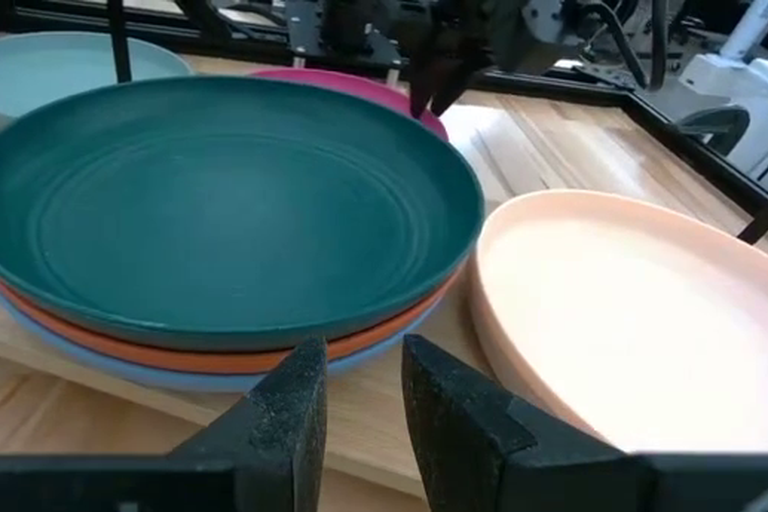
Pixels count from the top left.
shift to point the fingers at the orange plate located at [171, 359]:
53mm left, 14mm down
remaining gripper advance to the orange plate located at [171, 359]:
20mm
